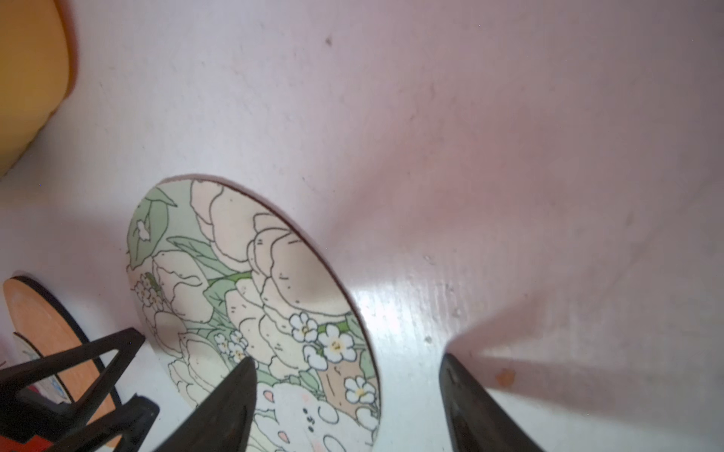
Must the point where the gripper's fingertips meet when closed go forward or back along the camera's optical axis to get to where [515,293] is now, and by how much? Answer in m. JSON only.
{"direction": "back", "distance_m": 0.019}

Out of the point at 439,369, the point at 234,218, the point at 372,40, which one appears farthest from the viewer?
the point at 234,218

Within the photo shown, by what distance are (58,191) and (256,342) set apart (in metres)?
0.181

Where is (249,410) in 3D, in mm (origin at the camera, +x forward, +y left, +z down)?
(83, 34, 56)

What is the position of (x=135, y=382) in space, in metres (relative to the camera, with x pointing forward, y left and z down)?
(0.225, 0.194, 0.130)

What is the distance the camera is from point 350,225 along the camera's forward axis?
3.65 inches

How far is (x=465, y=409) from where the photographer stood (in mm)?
78

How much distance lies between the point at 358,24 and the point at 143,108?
0.109 metres

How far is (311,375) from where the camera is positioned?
0.413 feet

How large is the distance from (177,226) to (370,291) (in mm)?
109

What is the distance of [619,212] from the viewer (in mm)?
62

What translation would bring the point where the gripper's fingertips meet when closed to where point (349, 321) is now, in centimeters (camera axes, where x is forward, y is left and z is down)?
(1.0, 0.2, -1.3)

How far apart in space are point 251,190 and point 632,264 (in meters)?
0.123

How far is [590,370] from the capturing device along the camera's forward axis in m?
0.074

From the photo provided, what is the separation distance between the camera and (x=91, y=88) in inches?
5.10

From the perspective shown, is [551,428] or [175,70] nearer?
[551,428]

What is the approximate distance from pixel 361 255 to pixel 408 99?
0.051 metres

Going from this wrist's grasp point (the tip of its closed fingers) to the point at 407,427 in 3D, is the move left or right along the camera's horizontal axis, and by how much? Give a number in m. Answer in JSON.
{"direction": "right", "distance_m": 0.023}

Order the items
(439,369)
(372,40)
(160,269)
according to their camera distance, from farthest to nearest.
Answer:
(160,269), (439,369), (372,40)

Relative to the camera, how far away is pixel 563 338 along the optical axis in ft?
0.245

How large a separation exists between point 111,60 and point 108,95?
17 mm

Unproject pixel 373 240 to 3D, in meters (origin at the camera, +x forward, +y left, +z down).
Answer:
(0.090, -0.007, 0.005)

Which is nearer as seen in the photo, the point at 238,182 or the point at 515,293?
the point at 515,293

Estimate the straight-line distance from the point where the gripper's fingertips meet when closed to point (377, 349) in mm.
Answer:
13

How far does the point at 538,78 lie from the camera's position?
0.199ft

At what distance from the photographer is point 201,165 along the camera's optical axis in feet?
0.373

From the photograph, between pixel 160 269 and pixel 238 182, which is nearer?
pixel 238 182
